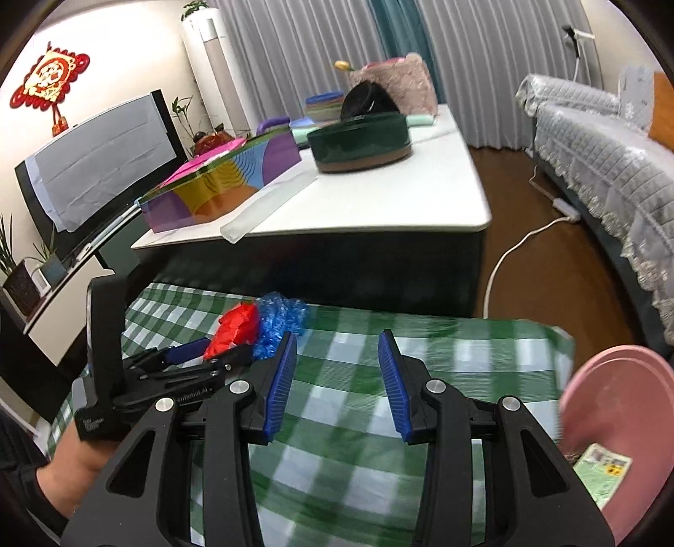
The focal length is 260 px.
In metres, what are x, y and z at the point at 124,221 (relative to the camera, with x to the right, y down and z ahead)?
(-1.125, -0.294, 1.009)

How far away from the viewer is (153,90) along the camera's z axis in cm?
105.1

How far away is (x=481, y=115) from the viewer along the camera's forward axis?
140.1 centimetres

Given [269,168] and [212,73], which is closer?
[269,168]

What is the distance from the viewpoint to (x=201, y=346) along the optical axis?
251mm

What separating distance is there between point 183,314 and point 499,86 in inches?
83.99

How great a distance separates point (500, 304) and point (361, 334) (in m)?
0.51

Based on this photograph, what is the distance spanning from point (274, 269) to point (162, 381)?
0.16m

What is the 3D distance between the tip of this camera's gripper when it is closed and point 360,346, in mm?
109

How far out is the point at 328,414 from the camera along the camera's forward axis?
0.612 feet

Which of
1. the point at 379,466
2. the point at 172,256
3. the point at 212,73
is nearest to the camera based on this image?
the point at 379,466

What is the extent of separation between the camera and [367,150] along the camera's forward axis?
0.946 feet

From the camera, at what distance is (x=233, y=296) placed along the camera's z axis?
337 millimetres

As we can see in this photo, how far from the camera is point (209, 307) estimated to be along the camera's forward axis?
0.34m

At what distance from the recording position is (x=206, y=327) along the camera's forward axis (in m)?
0.31

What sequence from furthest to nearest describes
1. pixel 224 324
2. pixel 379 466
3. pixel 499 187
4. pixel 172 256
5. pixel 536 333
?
pixel 499 187
pixel 172 256
pixel 224 324
pixel 536 333
pixel 379 466

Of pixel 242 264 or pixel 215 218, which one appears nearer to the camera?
pixel 242 264

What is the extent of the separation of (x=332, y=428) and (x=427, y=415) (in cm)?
13.6

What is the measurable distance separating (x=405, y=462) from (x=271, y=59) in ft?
8.05

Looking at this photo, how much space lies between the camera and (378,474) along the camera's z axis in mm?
139

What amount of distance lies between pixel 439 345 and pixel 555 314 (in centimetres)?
54.1

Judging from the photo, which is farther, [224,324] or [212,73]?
[212,73]

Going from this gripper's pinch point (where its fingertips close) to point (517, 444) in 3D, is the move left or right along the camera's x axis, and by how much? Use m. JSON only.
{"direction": "right", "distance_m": 0.049}

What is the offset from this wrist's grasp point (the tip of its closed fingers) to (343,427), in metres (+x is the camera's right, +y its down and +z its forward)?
(0.004, 0.080, 0.046)

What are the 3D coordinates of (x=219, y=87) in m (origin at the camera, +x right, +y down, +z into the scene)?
(-0.873, -1.403, 1.393)

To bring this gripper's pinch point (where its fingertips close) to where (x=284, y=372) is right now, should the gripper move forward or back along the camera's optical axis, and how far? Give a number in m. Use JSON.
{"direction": "back", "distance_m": 0.035}

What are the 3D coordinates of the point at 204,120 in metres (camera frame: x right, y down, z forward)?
(-1.039, -1.233, 1.572)
